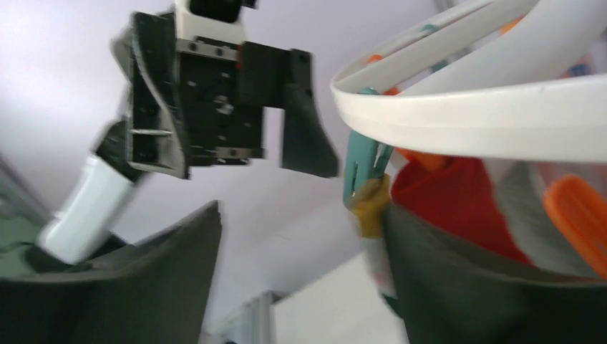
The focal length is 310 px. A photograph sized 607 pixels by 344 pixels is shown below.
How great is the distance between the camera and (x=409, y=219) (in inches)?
4.62

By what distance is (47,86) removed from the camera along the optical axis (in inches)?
24.94

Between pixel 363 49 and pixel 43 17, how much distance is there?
653mm

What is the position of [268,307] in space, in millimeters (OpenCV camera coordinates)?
(-97, 352, 800)

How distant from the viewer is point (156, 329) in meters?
0.083

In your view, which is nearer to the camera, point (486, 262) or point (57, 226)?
point (486, 262)

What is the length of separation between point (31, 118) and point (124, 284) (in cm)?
80.5

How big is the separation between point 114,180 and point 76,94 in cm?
44.3

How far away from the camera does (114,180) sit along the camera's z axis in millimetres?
342

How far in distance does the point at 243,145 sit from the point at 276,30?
49.7 centimetres

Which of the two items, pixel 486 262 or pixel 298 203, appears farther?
pixel 298 203

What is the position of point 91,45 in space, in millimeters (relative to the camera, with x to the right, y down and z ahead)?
(-438, -258, 622)

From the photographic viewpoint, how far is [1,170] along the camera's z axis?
0.662 meters

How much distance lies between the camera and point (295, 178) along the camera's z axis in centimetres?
77.7

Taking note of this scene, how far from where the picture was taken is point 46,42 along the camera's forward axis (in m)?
0.610

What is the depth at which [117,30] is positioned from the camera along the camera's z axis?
0.620 m

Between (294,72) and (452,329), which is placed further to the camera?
(294,72)

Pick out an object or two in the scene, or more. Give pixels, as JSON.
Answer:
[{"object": "teal clip", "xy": [361, 166]}]
